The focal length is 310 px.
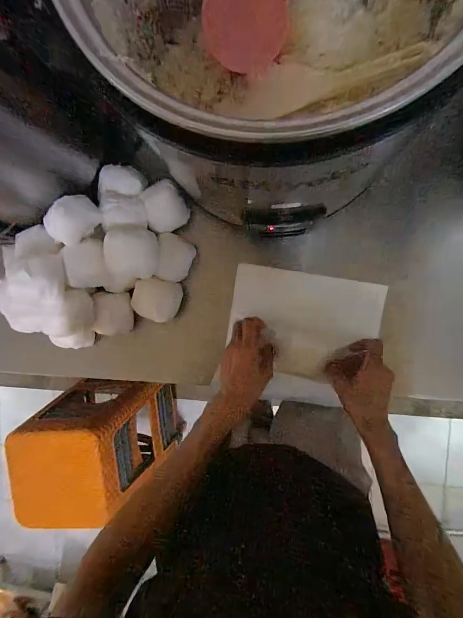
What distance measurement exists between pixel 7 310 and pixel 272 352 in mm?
424

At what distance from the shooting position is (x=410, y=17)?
1.087ft

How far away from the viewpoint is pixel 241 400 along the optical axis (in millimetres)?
500

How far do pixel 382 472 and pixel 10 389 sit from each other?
6.424ft

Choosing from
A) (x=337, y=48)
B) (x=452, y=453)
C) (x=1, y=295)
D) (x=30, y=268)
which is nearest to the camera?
(x=337, y=48)

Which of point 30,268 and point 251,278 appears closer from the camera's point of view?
point 30,268

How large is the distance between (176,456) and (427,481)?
53.82 inches

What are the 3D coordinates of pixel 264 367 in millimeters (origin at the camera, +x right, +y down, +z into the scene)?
(54, 95, 511)

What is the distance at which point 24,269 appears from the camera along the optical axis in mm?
436

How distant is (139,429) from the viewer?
3.464ft

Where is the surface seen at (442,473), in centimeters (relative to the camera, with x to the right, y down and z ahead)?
(88.5, 69.0, 131.6)

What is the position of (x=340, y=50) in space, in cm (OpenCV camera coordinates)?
(12.5, -29.6, 35.9)

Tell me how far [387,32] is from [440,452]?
59.76 inches

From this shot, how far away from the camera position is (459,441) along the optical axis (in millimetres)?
1302

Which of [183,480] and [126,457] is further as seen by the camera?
[126,457]

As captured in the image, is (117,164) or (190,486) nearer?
(190,486)

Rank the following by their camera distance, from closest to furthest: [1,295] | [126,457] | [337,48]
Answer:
[337,48]
[1,295]
[126,457]

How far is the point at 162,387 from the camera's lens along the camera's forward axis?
3.965ft

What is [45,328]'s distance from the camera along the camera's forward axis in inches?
20.16

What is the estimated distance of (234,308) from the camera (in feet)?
1.854

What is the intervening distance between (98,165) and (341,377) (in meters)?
0.523

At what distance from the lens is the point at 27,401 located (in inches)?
72.13

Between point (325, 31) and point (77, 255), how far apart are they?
1.462ft
